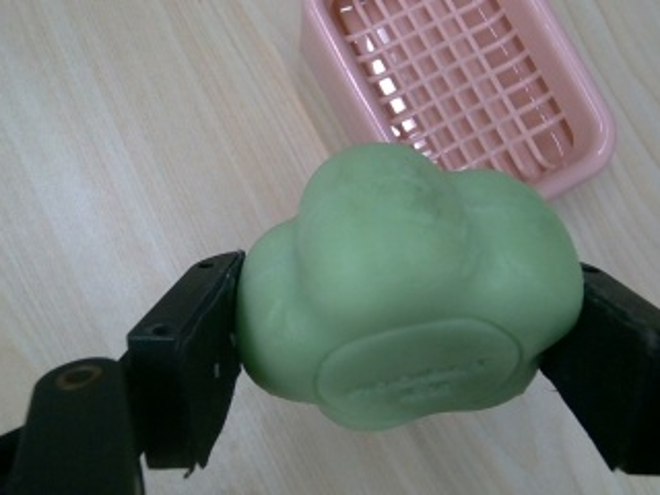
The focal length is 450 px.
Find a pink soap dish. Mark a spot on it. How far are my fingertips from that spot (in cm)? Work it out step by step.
Where the fingertips would meet: pixel (381, 273), depth: about 11.2 cm
Pink soap dish: pixel (454, 77), depth: about 18.4 cm
Forward = object depth - fingertip depth = 18.4 - 11.2 = 7.2 cm
Right of the fingertips: about 3.6 cm
Down from the fingertips: about -7.6 cm
Distance = sqrt(forward^2 + right^2 + down^2) = sqrt(7.2^2 + 3.6^2 + (-7.6)^2) = 11.1 cm
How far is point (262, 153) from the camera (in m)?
0.192
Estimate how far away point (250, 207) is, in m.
0.189
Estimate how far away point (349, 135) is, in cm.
18.9
